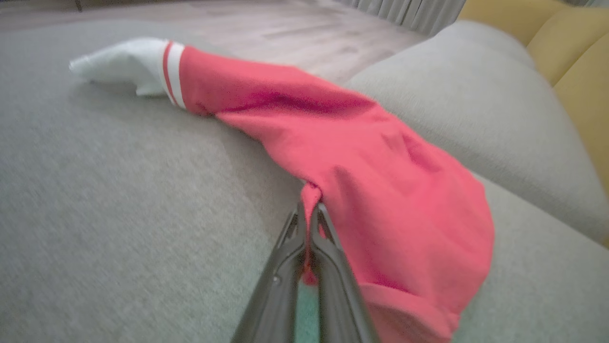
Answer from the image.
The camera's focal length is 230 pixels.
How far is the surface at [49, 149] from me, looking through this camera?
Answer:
Roughly 6.5 inches from the viewpoint.
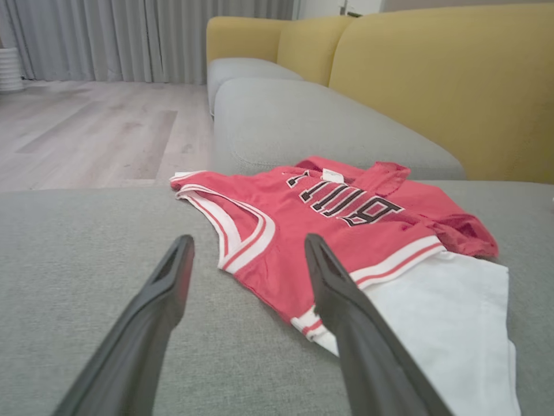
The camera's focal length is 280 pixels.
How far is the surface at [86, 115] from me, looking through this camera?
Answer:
Roughly 72.0 inches from the viewpoint.
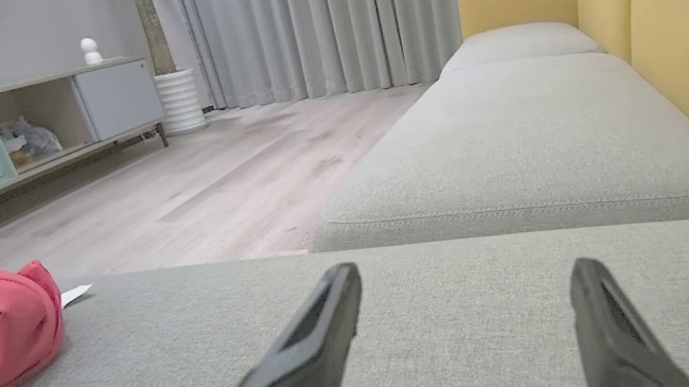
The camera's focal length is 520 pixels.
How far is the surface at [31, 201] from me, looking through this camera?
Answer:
Roughly 102.5 inches from the viewpoint.
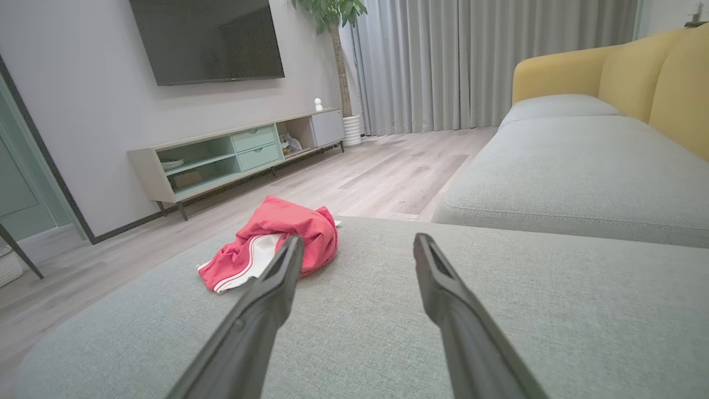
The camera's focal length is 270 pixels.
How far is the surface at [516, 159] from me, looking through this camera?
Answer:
Roughly 28.3 inches from the viewpoint.
